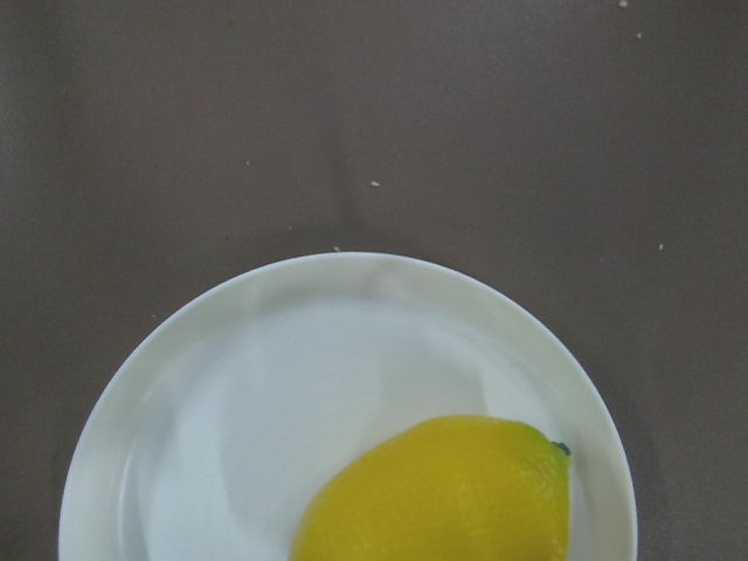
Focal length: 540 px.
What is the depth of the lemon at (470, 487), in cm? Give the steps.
Real size ≈ 7.4 cm
Edges: (323, 487), (567, 487)
Size in the image = 567 - 323 = 244 px
Distance = focal length × real size / size in the image = 540 × 7.4 / 244 = 16.4 cm
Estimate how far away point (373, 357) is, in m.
0.18
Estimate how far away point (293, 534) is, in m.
0.18
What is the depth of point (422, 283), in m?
0.18
